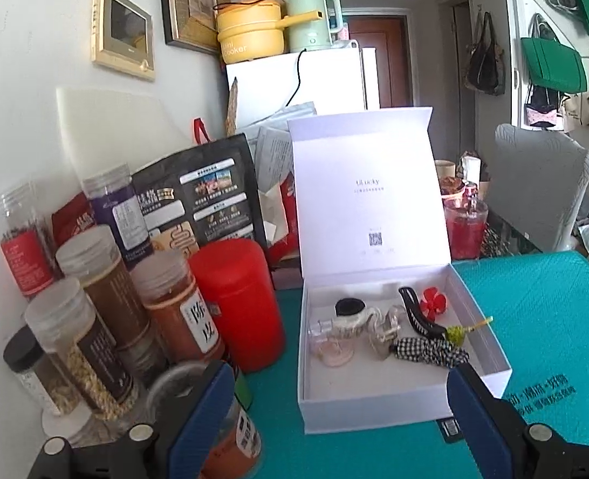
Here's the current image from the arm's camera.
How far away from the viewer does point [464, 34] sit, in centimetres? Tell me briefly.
Somewhere near 233.5cm.

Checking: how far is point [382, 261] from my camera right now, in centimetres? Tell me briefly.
Depth: 46.2cm.

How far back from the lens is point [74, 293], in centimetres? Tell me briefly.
Roughly 21.0cm from the viewpoint.

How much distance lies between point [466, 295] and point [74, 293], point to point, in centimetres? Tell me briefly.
Best guess: 43.0cm.

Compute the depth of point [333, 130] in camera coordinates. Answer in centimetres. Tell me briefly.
49.9cm from the camera.

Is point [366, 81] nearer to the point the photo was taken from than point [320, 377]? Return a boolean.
false

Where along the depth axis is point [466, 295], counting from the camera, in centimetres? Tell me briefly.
Depth: 38.3cm.

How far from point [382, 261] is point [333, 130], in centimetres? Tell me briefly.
My estimate is 21.7cm.

